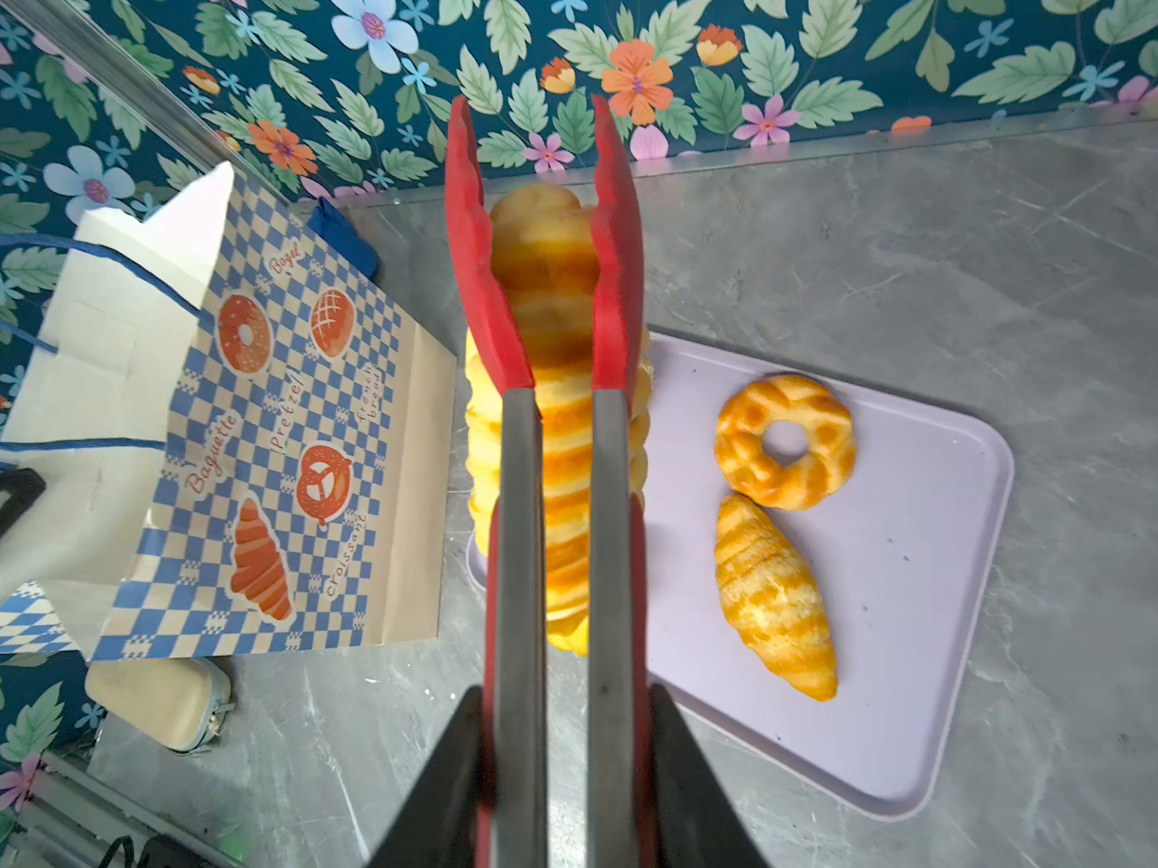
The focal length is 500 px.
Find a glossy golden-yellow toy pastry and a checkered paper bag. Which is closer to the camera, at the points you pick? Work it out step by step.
Glossy golden-yellow toy pastry: pixel (773, 605), depth ≈ 34.0 cm
Checkered paper bag: pixel (258, 538), depth ≈ 30.5 cm
Compare the depths: 30.5 < 34.0
Closer: checkered paper bag
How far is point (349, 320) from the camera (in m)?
0.400
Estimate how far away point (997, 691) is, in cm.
32.4
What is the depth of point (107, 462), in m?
0.344
